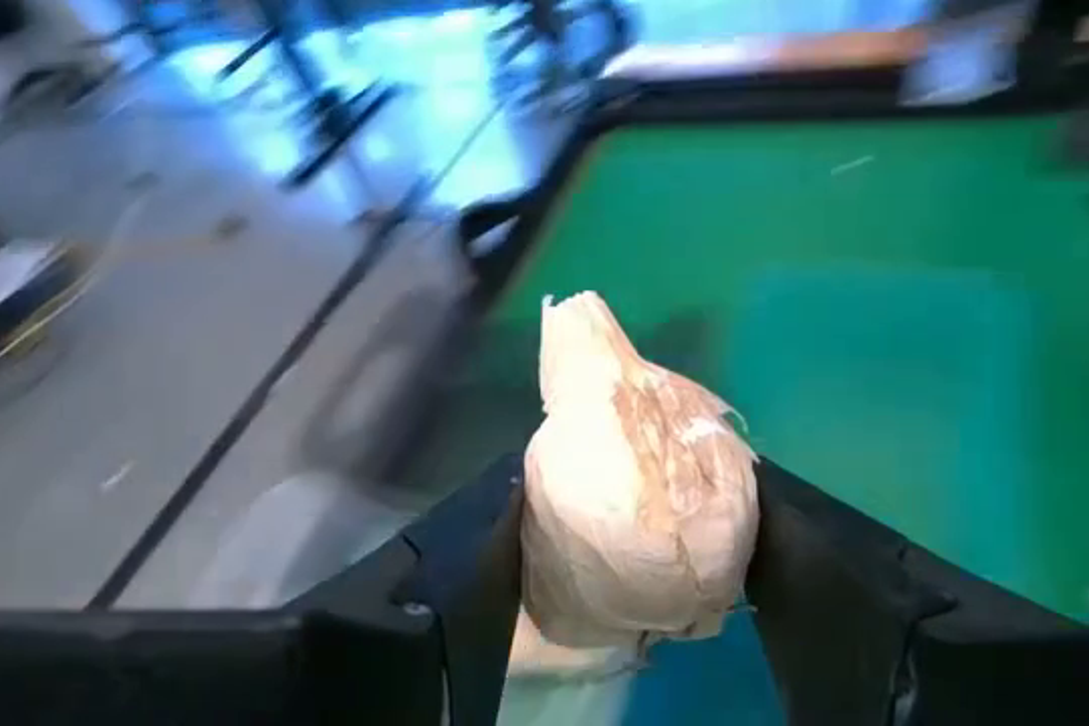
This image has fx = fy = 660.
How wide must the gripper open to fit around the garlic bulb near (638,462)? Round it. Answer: 3 cm
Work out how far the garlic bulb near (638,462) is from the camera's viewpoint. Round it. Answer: 9 cm
